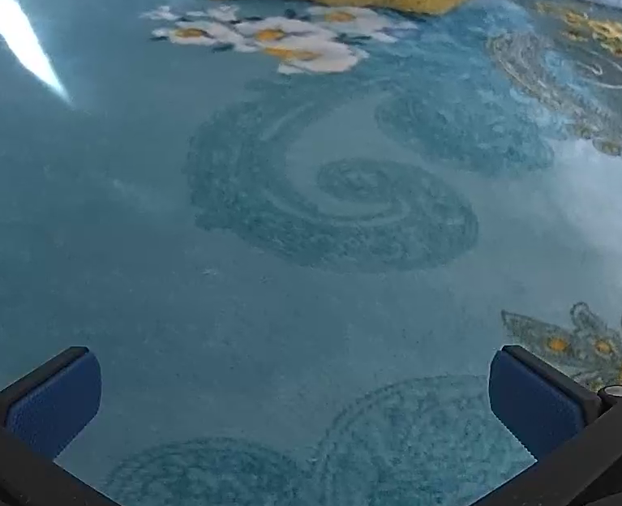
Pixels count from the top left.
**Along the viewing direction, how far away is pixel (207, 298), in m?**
0.255

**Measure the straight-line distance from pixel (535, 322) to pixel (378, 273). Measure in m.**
0.076

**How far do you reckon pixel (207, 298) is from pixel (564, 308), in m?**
0.165

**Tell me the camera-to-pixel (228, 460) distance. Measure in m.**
0.202

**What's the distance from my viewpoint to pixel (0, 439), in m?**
0.079

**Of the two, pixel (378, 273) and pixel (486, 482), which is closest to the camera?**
pixel (486, 482)

